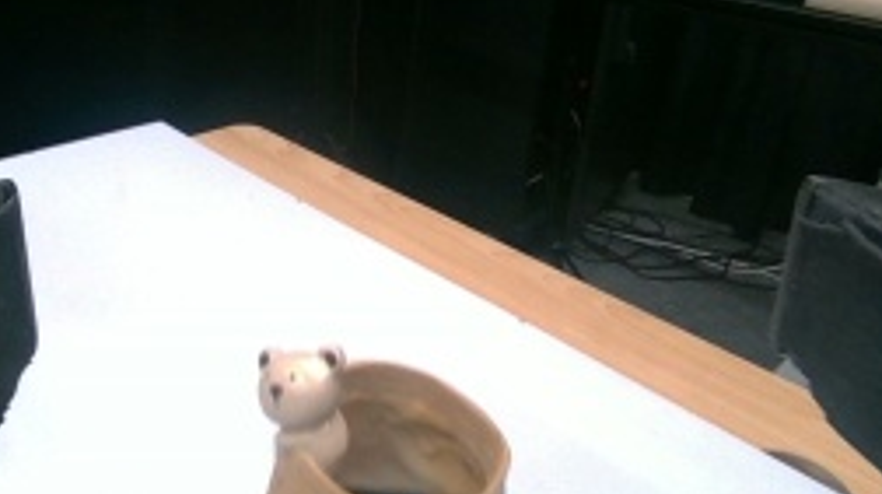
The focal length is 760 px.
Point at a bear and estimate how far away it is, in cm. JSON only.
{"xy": [299, 373], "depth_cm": 24.4}
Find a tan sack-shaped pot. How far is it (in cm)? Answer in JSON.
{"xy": [421, 460], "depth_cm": 29.1}
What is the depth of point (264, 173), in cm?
66.9
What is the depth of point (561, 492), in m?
0.335
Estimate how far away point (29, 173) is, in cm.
59.6
